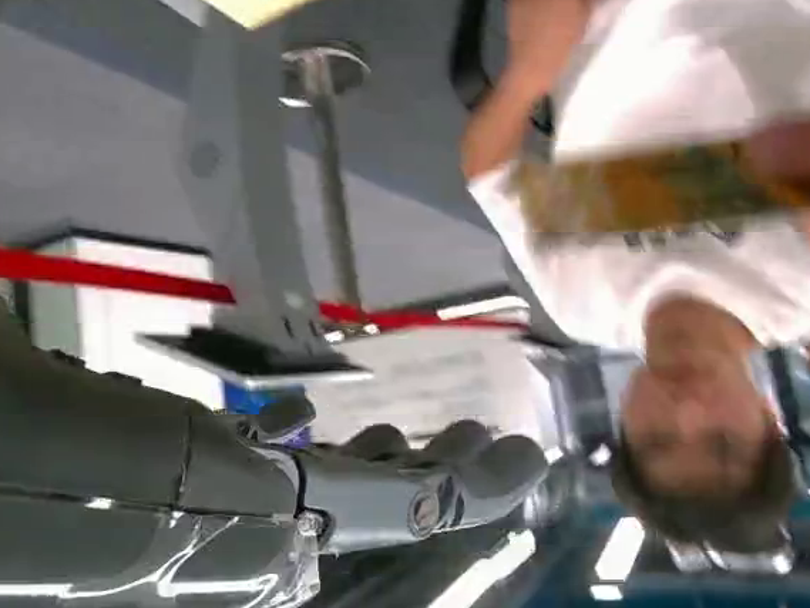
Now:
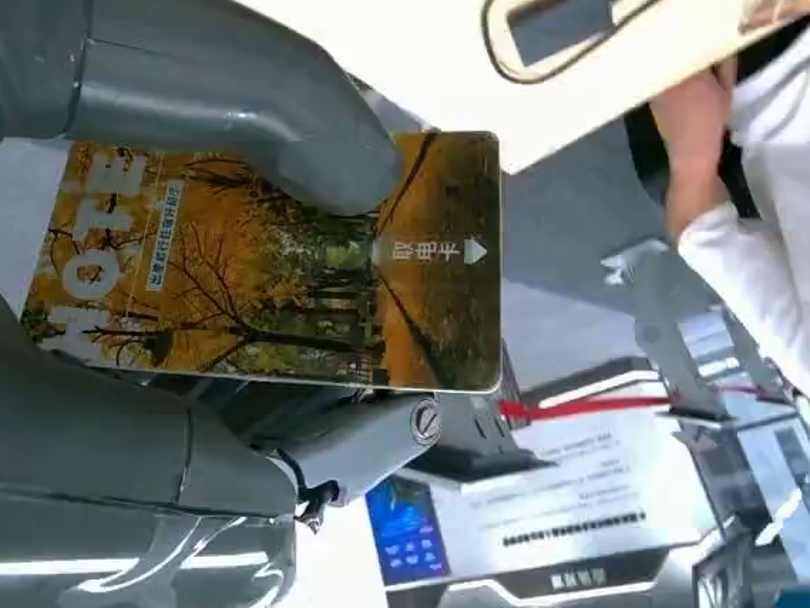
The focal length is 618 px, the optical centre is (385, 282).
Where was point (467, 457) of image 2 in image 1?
[265, 353]
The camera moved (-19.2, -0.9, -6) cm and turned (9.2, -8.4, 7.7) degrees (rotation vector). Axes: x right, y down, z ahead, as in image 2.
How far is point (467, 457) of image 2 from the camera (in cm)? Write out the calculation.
Same point in image 1: (265, 353)
Lens distortion: small
With the camera's turn undone = (265, 353) rotated by (-9.2, 8.4, -7.7) degrees = (372, 464)
Disparity in x = 372 − 467 = -95 px
Pixels from centre = 372 − 385 = -13 px
Depth = (focal length × move right − pixels from centre × move ahead) ÷ disparity = (618 × (-19.2) − (-13) × (-6)) ÷ (-95) = (-11865.6 − 78) ÷ (-95) = -11943.6 ÷ (-95) = 125.7 cm
